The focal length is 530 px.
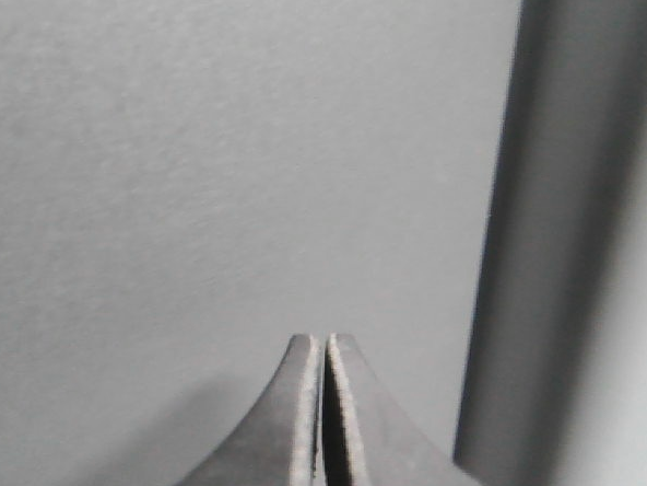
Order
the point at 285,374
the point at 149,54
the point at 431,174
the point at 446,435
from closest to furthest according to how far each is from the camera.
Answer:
the point at 285,374
the point at 149,54
the point at 431,174
the point at 446,435

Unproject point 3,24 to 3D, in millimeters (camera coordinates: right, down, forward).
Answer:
(-62, -42, 102)

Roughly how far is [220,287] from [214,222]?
0.067 ft

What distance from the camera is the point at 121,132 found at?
0.123 m

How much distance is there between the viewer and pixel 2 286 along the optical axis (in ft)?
0.383

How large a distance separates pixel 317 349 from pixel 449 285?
0.174m

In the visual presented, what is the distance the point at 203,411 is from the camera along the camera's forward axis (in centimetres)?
17.0

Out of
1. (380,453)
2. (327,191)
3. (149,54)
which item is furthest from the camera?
(327,191)

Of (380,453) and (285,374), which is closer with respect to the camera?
(380,453)

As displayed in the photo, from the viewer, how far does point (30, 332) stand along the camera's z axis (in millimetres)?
124

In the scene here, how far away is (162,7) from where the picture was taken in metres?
0.121

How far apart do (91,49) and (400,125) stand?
115 mm

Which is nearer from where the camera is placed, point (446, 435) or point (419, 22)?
point (419, 22)

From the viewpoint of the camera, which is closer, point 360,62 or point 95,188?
point 95,188

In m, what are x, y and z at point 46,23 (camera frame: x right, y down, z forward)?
(-0.056, -0.044, 0.107)

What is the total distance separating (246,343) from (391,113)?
9.5 centimetres

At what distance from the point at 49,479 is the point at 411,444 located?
0.107 metres

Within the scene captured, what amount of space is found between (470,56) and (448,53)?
0.019 m

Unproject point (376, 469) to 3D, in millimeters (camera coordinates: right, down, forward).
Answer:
(7, 30, 73)

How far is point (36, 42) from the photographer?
107mm

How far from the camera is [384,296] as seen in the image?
22.9 cm

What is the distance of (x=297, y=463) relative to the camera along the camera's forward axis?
7.5 cm

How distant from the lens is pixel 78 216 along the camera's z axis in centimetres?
12.3
